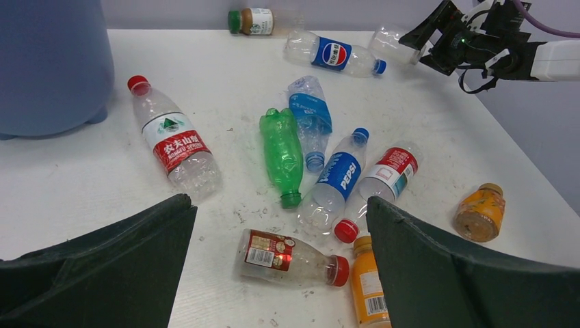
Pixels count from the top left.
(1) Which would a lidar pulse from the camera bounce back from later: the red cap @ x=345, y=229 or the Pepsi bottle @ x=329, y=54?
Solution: the Pepsi bottle
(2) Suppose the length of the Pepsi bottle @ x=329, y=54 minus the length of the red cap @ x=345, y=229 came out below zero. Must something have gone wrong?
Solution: yes
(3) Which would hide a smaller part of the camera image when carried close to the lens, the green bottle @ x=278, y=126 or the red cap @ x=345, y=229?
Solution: the red cap
